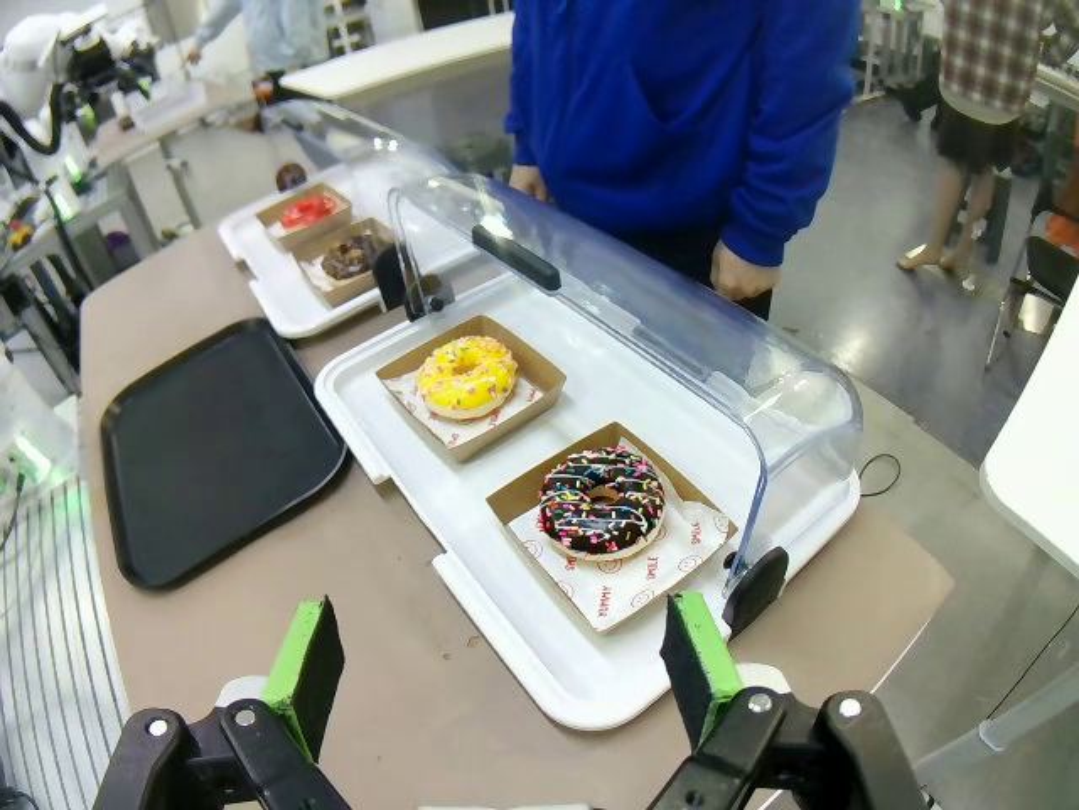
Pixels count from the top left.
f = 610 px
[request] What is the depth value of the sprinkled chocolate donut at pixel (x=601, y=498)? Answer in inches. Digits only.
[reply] 17.4
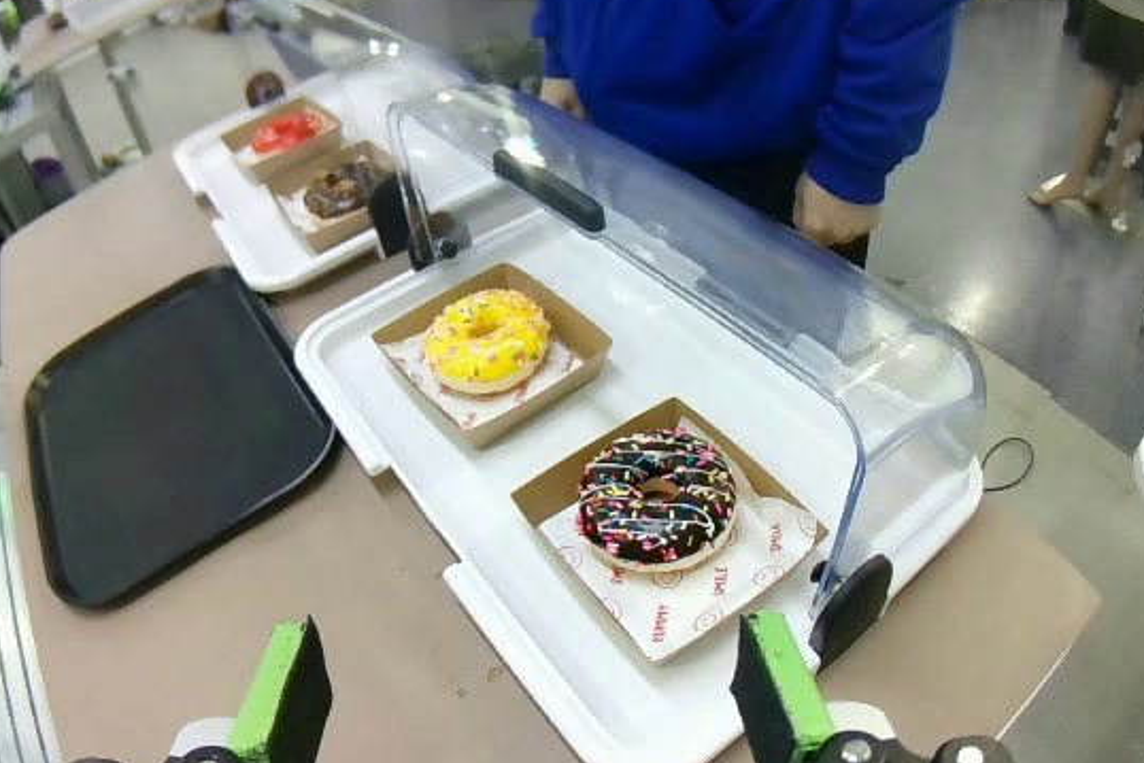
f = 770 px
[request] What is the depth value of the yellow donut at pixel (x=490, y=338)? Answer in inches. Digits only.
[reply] 21.8
